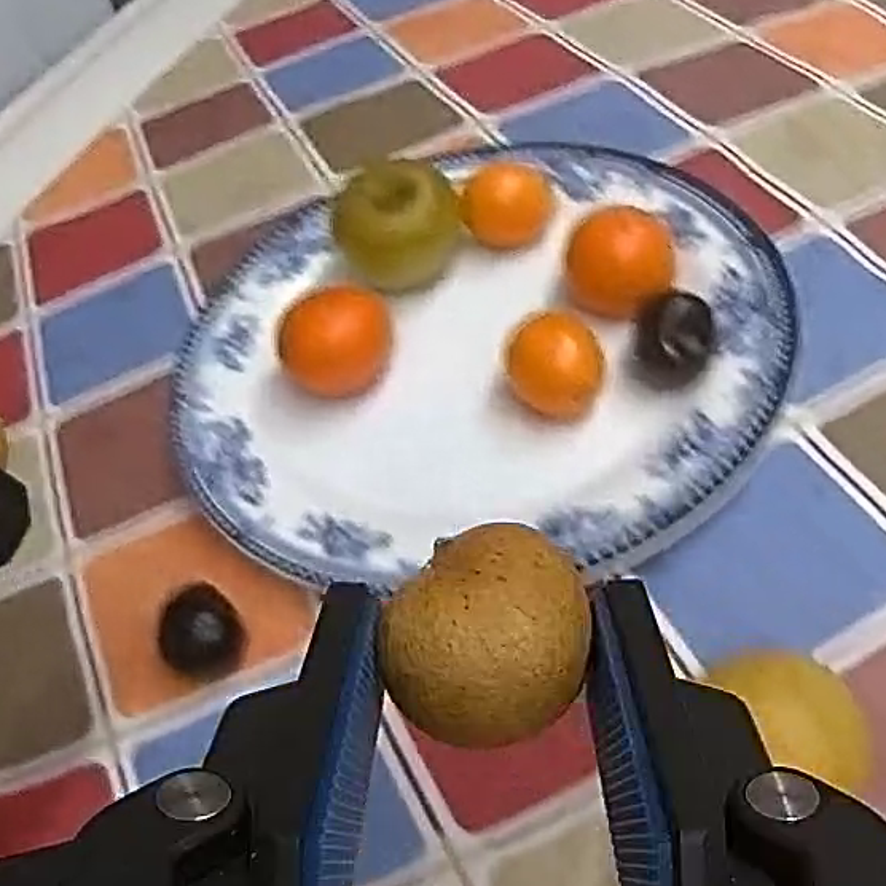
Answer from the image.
Which would leave more of the scene visible when the robot holds it up to its camera, the green apple @ (392, 223) or the yellow fruit @ (490, 633)?
=> The yellow fruit
Which of the yellow fruit @ (490, 633) or the green apple @ (392, 223) would a ball rolled straight from the camera at constant speed hit first, if aimed at each in turn?
=> The yellow fruit
Moving straight from the camera at a steady speed, which of the green apple @ (392, 223) or the yellow fruit @ (490, 633) would be reached later?
=> The green apple
If only a small patch of counter is free, is the yellow fruit @ (490, 633) the better one to put there rather than the green apple @ (392, 223)?
=> Yes
